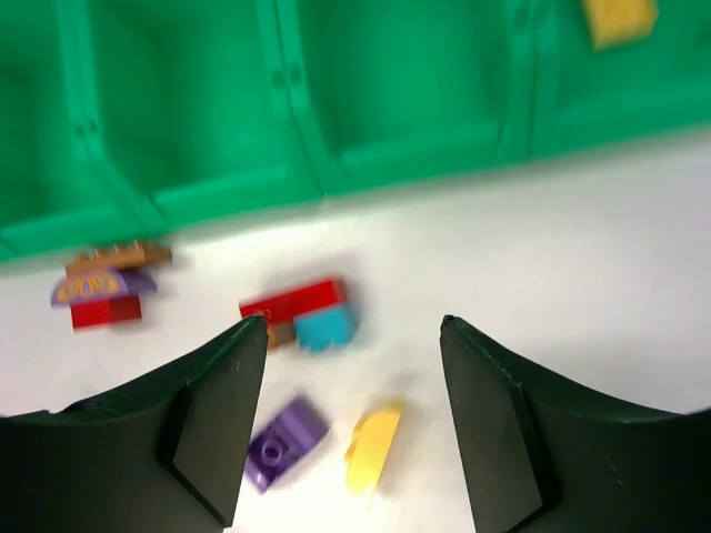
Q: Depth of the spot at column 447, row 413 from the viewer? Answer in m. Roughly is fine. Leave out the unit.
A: 0.28
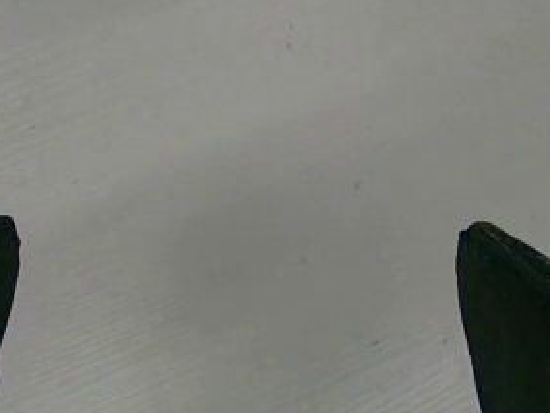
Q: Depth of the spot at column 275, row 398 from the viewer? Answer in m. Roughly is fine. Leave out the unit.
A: 0.34
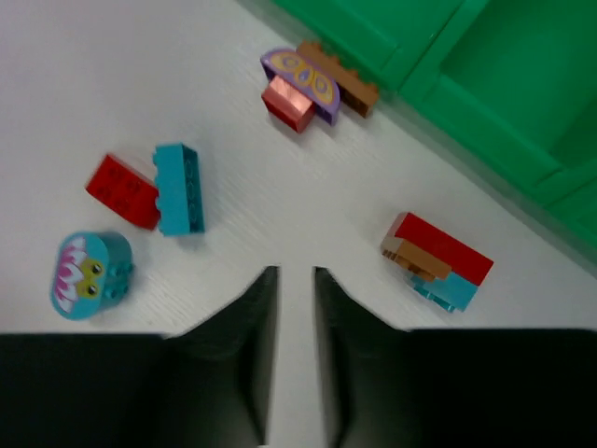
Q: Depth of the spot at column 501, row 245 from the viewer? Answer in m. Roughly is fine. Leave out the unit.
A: 0.26
